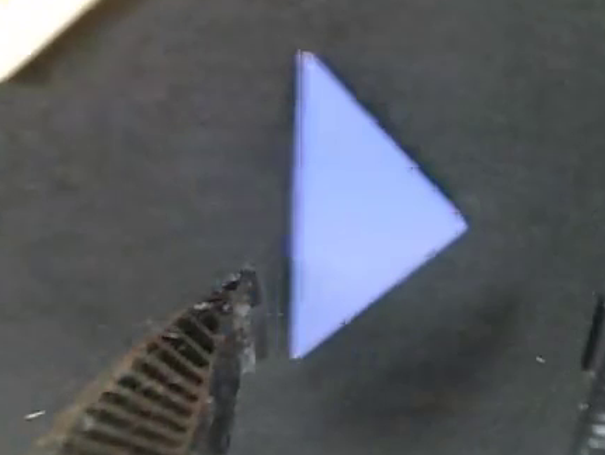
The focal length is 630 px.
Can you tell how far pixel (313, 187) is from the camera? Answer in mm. 133 mm.
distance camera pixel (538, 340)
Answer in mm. 152 mm.
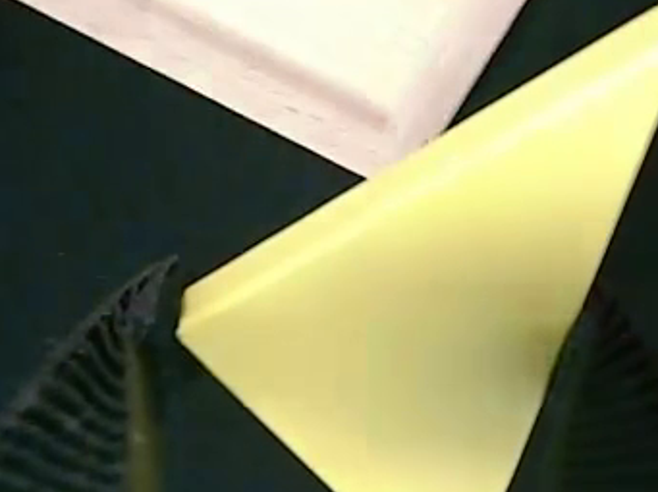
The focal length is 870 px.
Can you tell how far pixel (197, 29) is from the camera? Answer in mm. 173 mm.
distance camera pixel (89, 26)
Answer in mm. 172 mm.
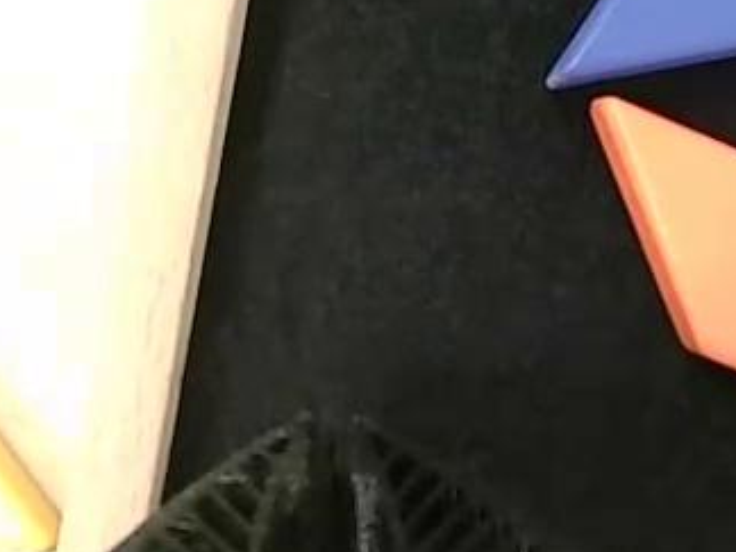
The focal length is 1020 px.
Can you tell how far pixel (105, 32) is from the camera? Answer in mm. 140 mm.
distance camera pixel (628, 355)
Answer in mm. 138 mm.
